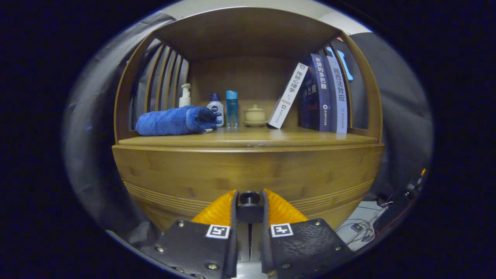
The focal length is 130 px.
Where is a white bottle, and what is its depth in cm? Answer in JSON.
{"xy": [216, 108], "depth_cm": 41.9}
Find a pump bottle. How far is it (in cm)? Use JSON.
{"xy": [185, 97], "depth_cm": 37.1}
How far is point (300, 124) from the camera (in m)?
0.47
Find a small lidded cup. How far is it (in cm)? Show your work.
Position in the image: (254, 115)
Opposite edges: (244, 116), (266, 116)
Size in pixels = 266 - 244 = 22 px
Real size ≈ 6.9 cm
Depth = focal length · real size / size in pixels = 130 · 6.9 / 22 = 40.8 cm
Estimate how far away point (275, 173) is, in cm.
15.7
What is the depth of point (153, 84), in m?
0.23
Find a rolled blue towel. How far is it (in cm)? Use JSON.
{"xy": [174, 121], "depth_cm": 20.0}
